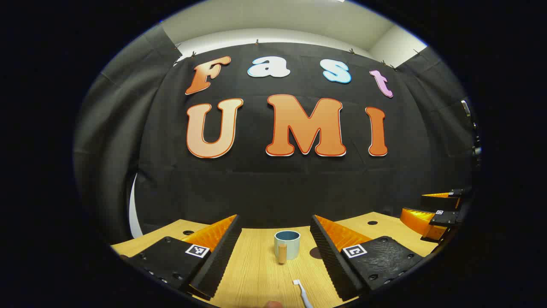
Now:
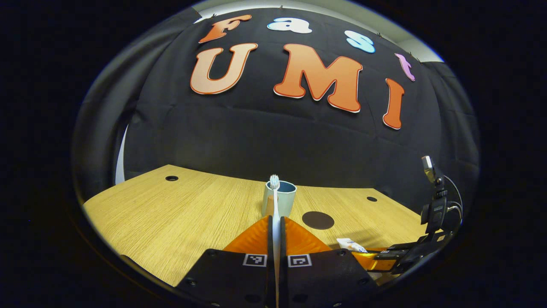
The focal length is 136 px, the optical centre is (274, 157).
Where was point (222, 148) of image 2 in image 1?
[229, 205]
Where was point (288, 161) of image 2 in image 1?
[290, 209]
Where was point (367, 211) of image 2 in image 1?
[369, 235]
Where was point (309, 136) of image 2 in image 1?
[304, 185]
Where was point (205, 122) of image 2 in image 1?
[209, 183]
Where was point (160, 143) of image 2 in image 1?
[167, 200]
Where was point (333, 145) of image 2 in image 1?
[327, 188]
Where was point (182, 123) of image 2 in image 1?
[187, 183]
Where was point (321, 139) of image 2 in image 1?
[316, 185]
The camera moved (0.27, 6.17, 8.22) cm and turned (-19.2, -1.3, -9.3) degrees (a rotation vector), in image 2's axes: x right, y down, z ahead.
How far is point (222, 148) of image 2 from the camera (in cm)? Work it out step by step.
In image 1: (229, 205)
Lens distortion: too large to triangulate
Estimated depth ≈ 58.5 cm
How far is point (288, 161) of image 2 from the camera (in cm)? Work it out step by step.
In image 1: (290, 209)
Lens distortion: too large to triangulate
Estimated depth ≈ 59.8 cm
